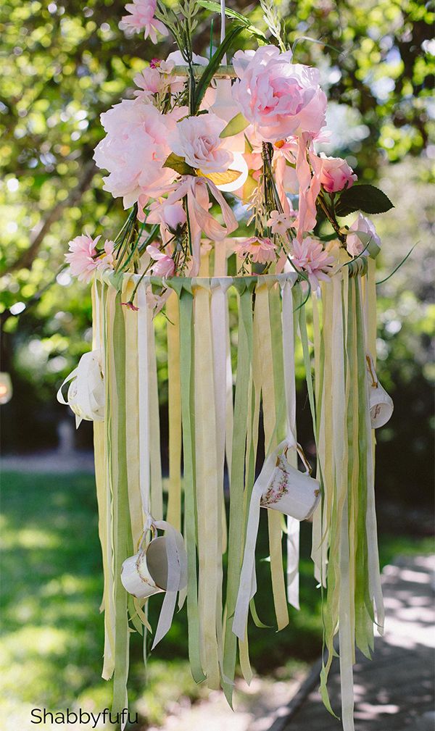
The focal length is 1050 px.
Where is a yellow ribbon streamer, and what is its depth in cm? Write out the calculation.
Position in the image: (175, 408)
Edges: (172, 294), (177, 529)
Size in the image = sqrt((177 - 172)^2 + (529 - 294)^2) = 235 px
True size: about 36.2 cm
Depth = focal length * true size / size in the image = 1050 * 36.2 / 235 = 161.7 cm
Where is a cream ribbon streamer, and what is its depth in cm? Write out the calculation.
Position in the image: (143, 463)
Edges: (141, 287), (164, 635)
Size in the image = sqrt((164 - 141)^2 + (635 - 287)^2) = 349 px
True size: about 45.4 cm
Depth = focal length * true size / size in the image = 1050 * 45.4 / 349 = 136.6 cm
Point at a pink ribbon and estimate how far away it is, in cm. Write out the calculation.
Position in the image: (202, 214)
Edges: (193, 175), (196, 275)
Size in the image = sqrt((196 - 193)^2 + (275 - 175)^2) = 100 px
True size: about 12.5 cm
Depth = focal length * true size / size in the image = 1050 * 12.5 / 100 = 131.2 cm
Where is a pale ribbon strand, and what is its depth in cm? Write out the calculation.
Position in the image: (291, 439)
Edges: (286, 281), (295, 608)
Size in the image = sqrt((295 - 286)^2 + (608 - 281)^2) = 327 px
True size: about 42.6 cm
Depth = focal length * true size / size in the image = 1050 * 42.6 / 327 = 136.8 cm
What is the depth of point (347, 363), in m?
1.42
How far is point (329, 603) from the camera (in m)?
1.42
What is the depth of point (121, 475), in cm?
140.3
